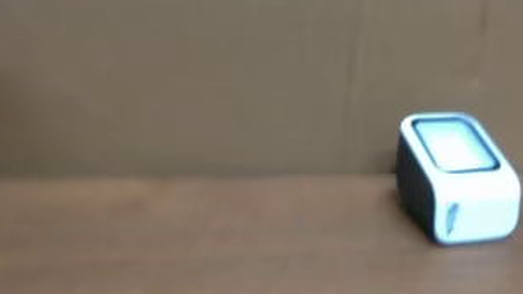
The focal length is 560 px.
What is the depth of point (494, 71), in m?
0.64
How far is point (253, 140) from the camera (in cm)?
63.9
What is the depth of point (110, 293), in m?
0.43
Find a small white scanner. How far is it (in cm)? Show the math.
Location: (460, 188)
Edge pixels: (396, 177), (516, 177)
Size in the image = 516 - 396 = 120 px
True size: about 11.7 cm
Distance = focal length * true size / size in the image = 560 * 11.7 / 120 = 54.6 cm
